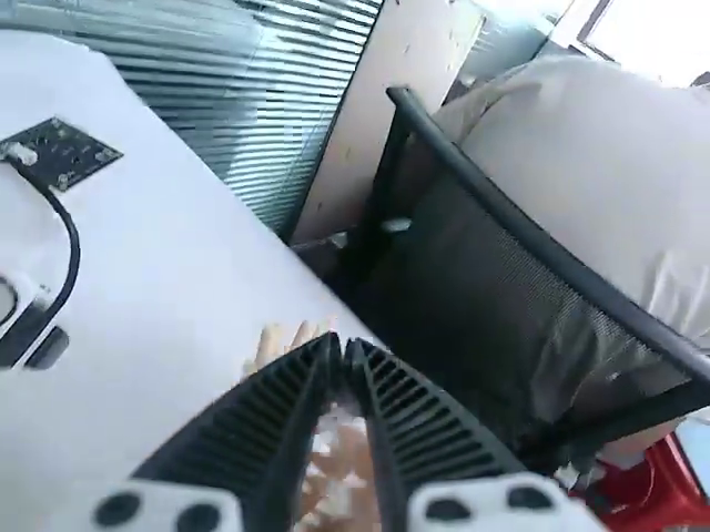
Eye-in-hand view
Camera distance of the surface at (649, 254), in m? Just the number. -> 0.510
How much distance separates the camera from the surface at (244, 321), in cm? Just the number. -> 46.3
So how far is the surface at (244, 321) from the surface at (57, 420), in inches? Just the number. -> 6.6
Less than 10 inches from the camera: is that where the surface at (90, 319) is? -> no
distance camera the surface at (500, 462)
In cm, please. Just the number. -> 8.8
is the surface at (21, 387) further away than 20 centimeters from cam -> yes
